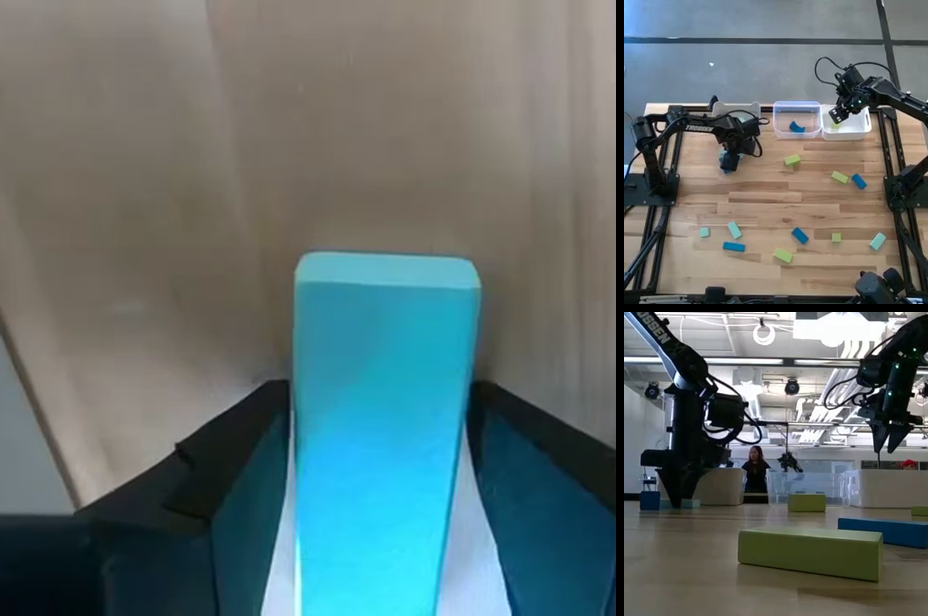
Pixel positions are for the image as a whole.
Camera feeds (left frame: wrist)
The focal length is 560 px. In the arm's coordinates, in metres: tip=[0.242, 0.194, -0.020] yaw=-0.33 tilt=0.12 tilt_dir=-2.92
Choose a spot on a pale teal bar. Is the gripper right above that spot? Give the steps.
Pale teal bar: pixel (383, 427)
Going straight down, the gripper lands at: (389, 410)
Gap right in the image: about -0.001 m
Gap up in the image: about 0.005 m, ignoring height (the point only appears below the landing spot because of the viewpoint)
Image right, in the arm's axes = (cos(yaw), sin(yaw)) = (cos(-0.33), sin(-0.33)) = (0.946, -0.324)
Image up, in the arm's axes = (-sin(yaw), cos(yaw)) = (0.324, 0.946)
Move = gap right * image right + gap up * image up = -0.001 * (0.946, -0.324) + 0.005 * (0.324, 0.946) = (0.001, 0.005) m
New position = tip + move = (0.242, 0.194) + (0.001, 0.005) = (0.243, 0.199) m
Distance to move = sqrt(0.001^2 + 0.005^2) = 0.005 m
Lined up (within 0.02 m)? 0.005 < 0.02, so yes
